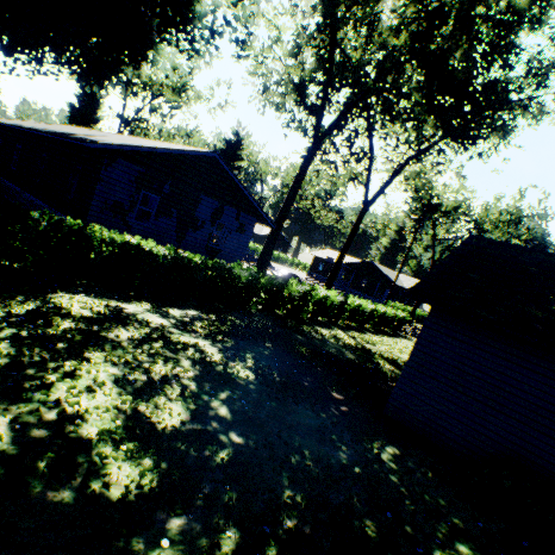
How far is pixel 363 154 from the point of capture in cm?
2369

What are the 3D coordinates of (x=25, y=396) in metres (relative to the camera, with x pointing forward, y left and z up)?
(5.21, 3.65, -1.72)

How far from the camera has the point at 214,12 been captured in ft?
58.3

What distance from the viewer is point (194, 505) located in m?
4.45

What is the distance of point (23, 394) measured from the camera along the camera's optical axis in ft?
17.1

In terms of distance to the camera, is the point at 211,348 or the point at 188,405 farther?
the point at 211,348

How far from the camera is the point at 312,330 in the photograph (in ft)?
63.2

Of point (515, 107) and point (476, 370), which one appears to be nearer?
point (476, 370)

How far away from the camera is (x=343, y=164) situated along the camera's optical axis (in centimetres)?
2439

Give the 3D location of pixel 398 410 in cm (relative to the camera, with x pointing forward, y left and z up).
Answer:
(1043, -326, -363)

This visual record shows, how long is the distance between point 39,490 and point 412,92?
2254 cm

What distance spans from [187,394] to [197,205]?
15.0 m

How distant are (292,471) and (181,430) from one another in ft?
6.21

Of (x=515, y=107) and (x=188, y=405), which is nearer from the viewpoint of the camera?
(x=188, y=405)

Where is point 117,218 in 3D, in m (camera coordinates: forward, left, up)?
(17.55, 7.54, 2.73)

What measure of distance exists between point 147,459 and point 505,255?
11019mm

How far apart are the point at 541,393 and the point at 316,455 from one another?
18.0 ft

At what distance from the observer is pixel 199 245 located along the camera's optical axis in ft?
70.9

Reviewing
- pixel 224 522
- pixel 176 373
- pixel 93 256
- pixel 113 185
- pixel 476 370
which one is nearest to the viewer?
pixel 224 522

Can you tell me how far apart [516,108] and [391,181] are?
312 inches

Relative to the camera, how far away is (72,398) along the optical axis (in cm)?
556

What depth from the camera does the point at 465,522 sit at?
21.7ft

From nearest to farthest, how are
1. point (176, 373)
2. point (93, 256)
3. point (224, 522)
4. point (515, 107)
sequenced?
point (224, 522) → point (176, 373) → point (93, 256) → point (515, 107)
